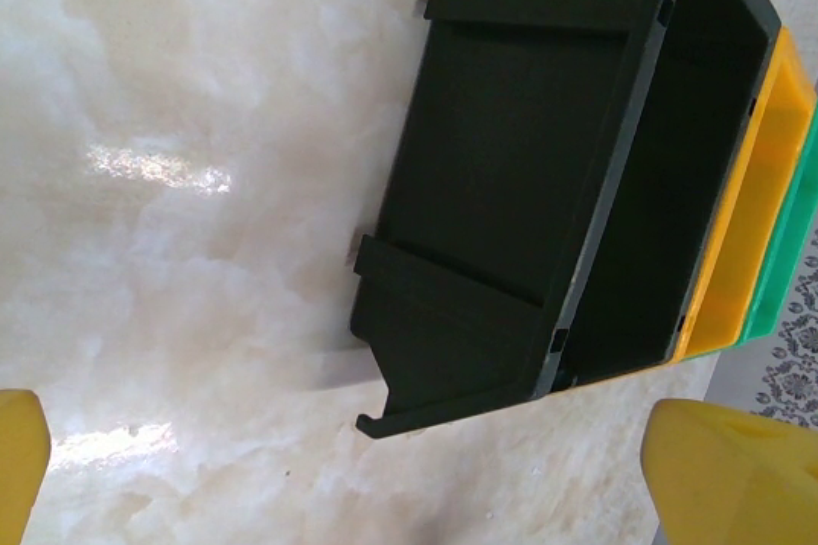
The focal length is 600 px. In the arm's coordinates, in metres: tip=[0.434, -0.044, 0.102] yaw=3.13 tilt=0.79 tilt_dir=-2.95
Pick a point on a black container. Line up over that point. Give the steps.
Black container: at (596, 61)
Spot straight below the gripper: (108, 267)
Error right in the image: about 0.110 m
Error up in the image: about 0.050 m
Image right, in the arm's axes = (cos(yaw), sin(yaw)) = (cos(3.13), sin(3.13)) = (-1.000, 0.012)
Image up, in the arm's axes = (-sin(yaw), cos(yaw)) = (-0.012, -1.000)
Move = error right * image right + error up * image up = 0.110 * (-1.000, 0.012) + 0.050 * (-0.012, -1.000) = (-0.111, -0.049) m
New position = tip + move = (0.434, -0.044) + (-0.111, -0.049) = (0.323, -0.093) m
Distance to move = sqrt((-0.111)^2 + (-0.049)^2) = 0.121 m
Lined up before moving (within 0.02 m)? 0.121 >= 0.02, so no
